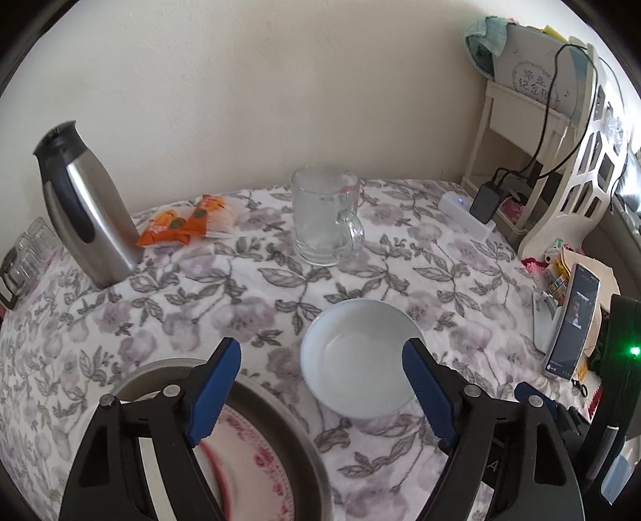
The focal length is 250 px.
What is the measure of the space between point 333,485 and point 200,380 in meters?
0.189

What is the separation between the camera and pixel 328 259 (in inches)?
12.91

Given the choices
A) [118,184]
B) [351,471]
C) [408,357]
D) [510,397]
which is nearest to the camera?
[408,357]

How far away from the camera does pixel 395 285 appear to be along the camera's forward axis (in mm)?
313

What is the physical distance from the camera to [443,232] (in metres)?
0.384

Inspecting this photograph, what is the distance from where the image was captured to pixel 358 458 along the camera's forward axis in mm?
185

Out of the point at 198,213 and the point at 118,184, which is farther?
the point at 118,184

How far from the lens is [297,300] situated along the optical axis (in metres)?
0.297

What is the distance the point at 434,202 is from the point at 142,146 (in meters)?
0.607

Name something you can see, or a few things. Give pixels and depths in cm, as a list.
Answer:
- floral worktop [224,280]: 31.3 cm
- floral-cloth worktop [421,257]: 34.2 cm
- metal pan [289,432]: 15.5 cm
- white bowl [363,356]: 23.3 cm
- red-patterned plate [256,465]: 15.1 cm

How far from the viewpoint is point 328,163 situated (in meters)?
0.486

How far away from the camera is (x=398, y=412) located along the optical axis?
214 millimetres

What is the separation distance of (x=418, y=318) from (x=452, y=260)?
130mm

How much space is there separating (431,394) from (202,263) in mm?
320

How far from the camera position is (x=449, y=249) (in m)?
0.360

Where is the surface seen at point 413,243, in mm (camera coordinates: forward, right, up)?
(365, 147, 52)

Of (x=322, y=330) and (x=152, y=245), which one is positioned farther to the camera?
(x=152, y=245)

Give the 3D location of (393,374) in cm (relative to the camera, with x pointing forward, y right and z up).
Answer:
(22.1, 7.2, -9.7)
